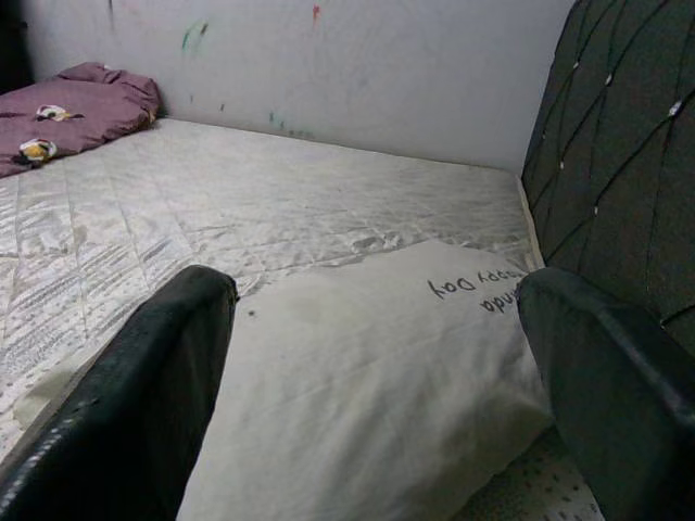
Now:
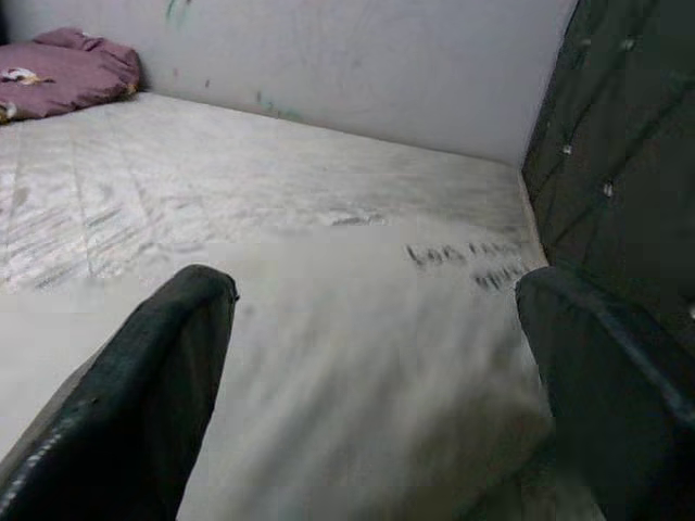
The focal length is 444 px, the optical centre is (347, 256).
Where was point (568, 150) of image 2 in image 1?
[561, 166]
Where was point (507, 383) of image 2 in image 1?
[511, 389]
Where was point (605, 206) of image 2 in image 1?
[593, 224]
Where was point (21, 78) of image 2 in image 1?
[52, 115]
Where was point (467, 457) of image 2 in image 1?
[483, 447]
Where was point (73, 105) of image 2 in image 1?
[104, 139]
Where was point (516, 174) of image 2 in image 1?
[516, 181]
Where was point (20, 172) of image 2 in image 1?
[73, 210]
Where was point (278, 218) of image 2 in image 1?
[304, 241]
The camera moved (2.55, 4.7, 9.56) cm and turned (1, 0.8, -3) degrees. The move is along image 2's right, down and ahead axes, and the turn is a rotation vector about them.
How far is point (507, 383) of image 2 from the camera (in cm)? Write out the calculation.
Same point in image 1: (511, 389)
Lens distortion: small
Corrected for the turn = (511, 389) rotated by (-1, -0.8, 3) degrees = (498, 405)
Shift in y = 405 - 383 = 22 px
Pixels from centre = 405 - 256 = 149 px
Depth = (focal length * move down - pixels from centre * move ahead) / shift = (444 * 4.7 - 149 * 9.56) / 22 = (2086.8 - 1424.44) / 22 = 662.36 / 22 = 30.1 cm
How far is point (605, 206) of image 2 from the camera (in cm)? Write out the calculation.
Same point in image 1: (593, 224)
Lens distortion: small
Corrected for the turn = (593, 224) rotated by (-1, -0.8, 3) degrees = (586, 245)
Shift in y = 245 - 206 = 39 px
Pixels from centre = 245 - 256 = -11 px
Depth = (focal length * move down - pixels from centre * move ahead) / shift = (444 * 4.7 - (-11) * 9.56) / 39 = (2086.8 - (-105.16)) / 39 = 2191.96 / 39 = 56.2 cm
